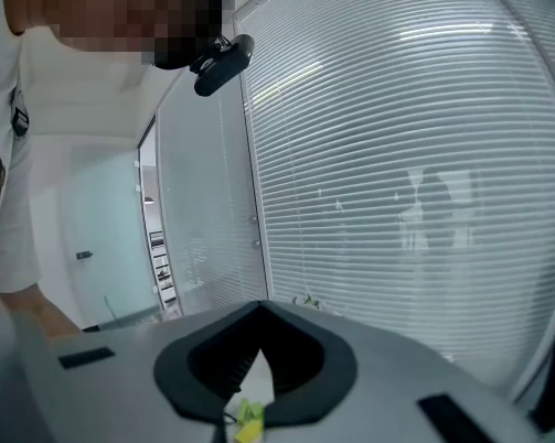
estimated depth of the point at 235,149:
67 centimetres
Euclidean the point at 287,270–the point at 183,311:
138 centimetres
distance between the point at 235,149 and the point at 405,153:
62 centimetres
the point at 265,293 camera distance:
68 centimetres
